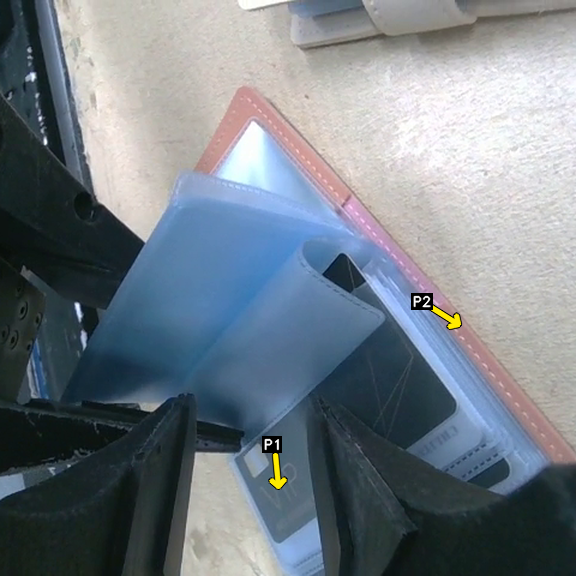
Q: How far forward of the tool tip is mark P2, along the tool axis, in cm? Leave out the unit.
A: 1.4
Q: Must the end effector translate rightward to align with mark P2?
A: Yes.
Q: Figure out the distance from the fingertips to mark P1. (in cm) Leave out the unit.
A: 4.0
